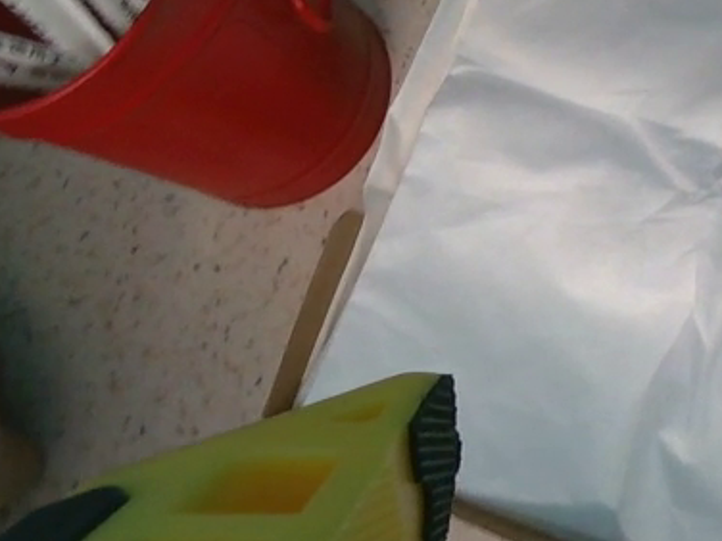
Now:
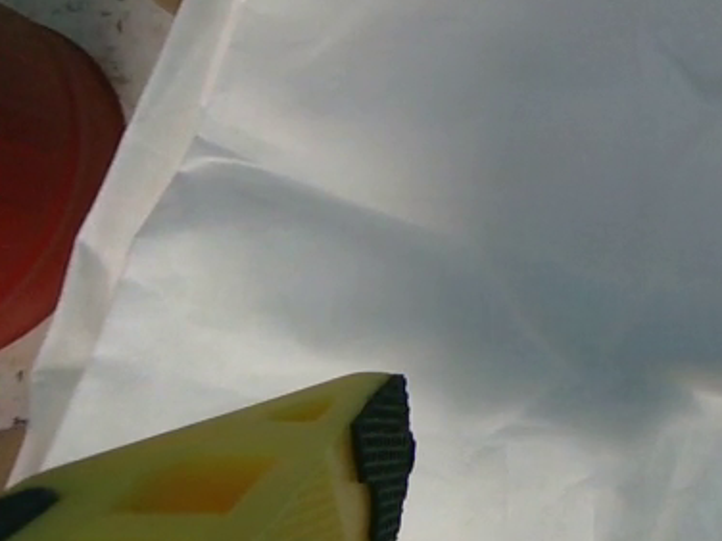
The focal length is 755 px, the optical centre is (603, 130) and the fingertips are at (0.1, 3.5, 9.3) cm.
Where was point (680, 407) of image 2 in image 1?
out of view
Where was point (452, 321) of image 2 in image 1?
[617, 158]
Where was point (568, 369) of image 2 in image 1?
[685, 185]
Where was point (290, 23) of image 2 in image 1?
out of view
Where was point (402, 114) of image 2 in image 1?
[586, 40]
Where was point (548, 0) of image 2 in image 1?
out of view
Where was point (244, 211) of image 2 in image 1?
[490, 97]
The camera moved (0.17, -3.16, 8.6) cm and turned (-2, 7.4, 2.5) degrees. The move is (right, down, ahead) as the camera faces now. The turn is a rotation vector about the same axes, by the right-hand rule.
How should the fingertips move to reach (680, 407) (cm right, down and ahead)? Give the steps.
In image 1: out of view, so can't triangulate
Estimated depth ≈ 12.5 cm
Right of the camera = (x − centre x) × depth ÷ focal length = (680 − 603) × 12.5 ÷ 755 = 1.3 cm
Down from the camera = (y − centre y) × depth ÷ focal length = (407 − 130) × 12.5 ÷ 755 = 4.6 cm
Offset = (right, down, depth) − fingertips = (1.3, 4.6, 12.5) − (0.1, 3.5, 9.3) = (1.2, 1.1, 3.2) cm
Is that point where the fingertips would close? no
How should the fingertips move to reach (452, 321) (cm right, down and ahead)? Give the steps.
In image 1: (617, 158)
Lens distortion: small
Without the rotation = (617, 158) rotated by (2, -7.4, -2.5) degrees = (520, 133)
Shift in y = 133 − 321 = -188 px
Pixels from centre = 133 − 130 = 3 px
Depth = (focal length × move down − pixels from centre × move ahead) ÷ shift = (755 × (-3.16) − 3 × 8.6) ÷ (-188) = (-2385.8 − 25.8) ÷ (-188) = -2411.6 ÷ (-188) = 12.8 cm
Right of the camera = (x − centre x) × depth ÷ focal length = (452 − 603) × 12.8 ÷ 755 = -2.6 cm
Down from the camera = (y − centre y) × depth ÷ focal length = (321 − 130) × 12.8 ÷ 755 = 3.2 cm
Offset = (right, down, depth) − fingertips = (-2.6, 3.2, 12.8) − (0.1, 3.5, 9.3) = (-2.7, -0.3, 3.5) cm
Is that point where the fingertips would close? no
